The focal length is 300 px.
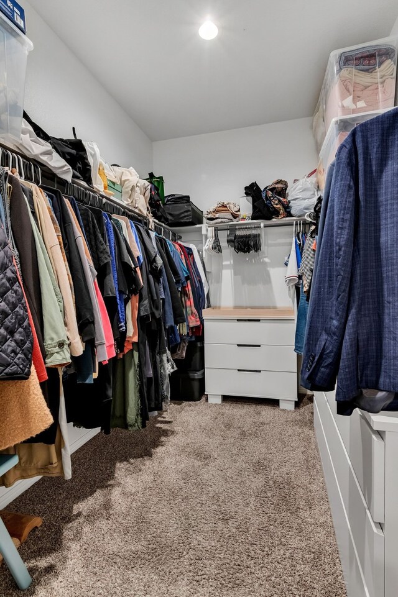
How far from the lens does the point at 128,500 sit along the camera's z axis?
4.76 ft

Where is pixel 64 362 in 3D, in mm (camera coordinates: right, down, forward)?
(-479, 229, 1070)

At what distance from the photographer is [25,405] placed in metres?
0.89

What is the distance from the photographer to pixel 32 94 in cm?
173

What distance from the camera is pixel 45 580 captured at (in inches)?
41.9

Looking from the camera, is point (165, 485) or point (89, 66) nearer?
point (165, 485)

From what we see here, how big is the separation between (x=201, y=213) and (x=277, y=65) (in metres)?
1.37

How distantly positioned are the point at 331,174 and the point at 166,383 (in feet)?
5.40

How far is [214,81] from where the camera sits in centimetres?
238

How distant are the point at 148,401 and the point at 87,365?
2.33 ft

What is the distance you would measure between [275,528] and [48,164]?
1870 millimetres

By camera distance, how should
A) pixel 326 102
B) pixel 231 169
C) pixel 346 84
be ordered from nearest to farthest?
1. pixel 346 84
2. pixel 326 102
3. pixel 231 169

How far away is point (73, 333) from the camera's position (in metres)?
1.14

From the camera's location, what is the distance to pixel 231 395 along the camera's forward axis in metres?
2.70

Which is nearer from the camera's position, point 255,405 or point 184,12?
point 184,12

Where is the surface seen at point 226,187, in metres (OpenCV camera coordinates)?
(0.29, -1.17, 3.17)

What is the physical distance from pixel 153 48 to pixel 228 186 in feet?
4.55

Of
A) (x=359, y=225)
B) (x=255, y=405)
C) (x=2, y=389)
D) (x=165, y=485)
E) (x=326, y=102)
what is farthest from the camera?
(x=255, y=405)

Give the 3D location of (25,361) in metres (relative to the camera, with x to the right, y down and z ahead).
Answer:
(-0.46, 0.17, 0.79)

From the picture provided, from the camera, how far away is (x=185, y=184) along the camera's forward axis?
3.29 metres

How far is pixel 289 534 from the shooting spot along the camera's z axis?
124cm

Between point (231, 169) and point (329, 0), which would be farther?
point (231, 169)

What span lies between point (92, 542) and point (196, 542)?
42 centimetres
